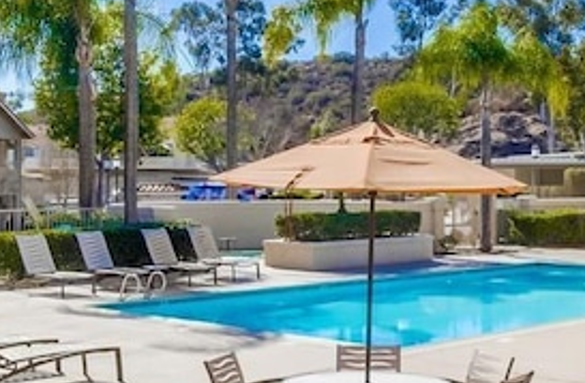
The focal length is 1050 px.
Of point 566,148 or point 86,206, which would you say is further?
point 566,148

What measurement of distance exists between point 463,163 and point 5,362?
5166 millimetres

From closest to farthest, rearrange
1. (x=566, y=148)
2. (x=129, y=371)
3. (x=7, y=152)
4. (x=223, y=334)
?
(x=129, y=371) → (x=223, y=334) → (x=7, y=152) → (x=566, y=148)

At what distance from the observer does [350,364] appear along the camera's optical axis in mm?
8696

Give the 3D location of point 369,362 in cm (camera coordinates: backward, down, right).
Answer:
(-801, 133, 60)

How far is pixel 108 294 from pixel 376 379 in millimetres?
13453

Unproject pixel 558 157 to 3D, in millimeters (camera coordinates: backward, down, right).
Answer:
(-51472, -1731, 13239)

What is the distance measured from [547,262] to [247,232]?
9757mm

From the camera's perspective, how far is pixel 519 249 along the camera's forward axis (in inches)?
1246

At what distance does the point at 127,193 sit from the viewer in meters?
25.8

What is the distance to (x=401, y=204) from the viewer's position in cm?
3227

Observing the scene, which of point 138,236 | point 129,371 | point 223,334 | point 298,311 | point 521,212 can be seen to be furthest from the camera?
point 521,212

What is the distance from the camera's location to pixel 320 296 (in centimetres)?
2158

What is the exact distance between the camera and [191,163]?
7504 cm

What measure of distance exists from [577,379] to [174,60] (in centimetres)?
3573

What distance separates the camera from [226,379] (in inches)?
310

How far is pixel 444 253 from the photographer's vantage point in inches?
1171

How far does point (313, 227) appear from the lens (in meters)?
26.7

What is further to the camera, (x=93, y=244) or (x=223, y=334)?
(x=93, y=244)

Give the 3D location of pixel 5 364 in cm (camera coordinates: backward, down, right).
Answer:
(-1056, 172, -282)

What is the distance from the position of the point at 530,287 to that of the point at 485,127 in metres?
9.81

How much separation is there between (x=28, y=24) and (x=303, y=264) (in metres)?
9.01

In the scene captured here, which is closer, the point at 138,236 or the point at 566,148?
the point at 138,236
